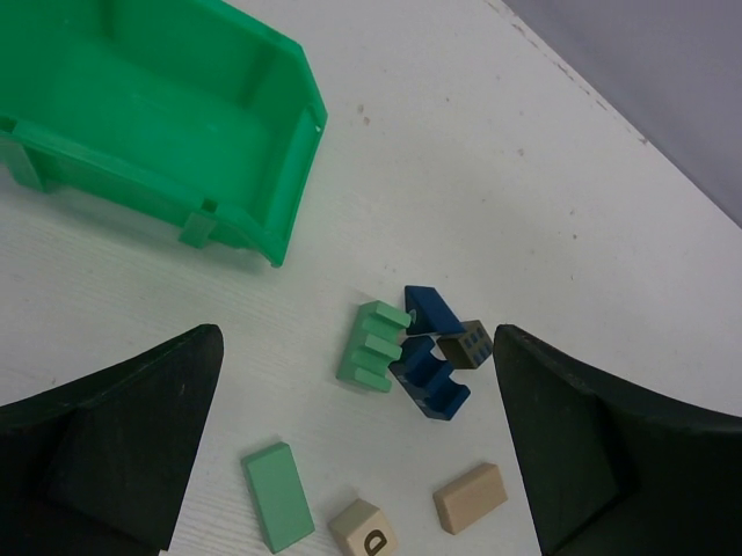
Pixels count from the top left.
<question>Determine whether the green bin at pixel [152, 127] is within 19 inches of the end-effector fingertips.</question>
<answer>Yes.</answer>
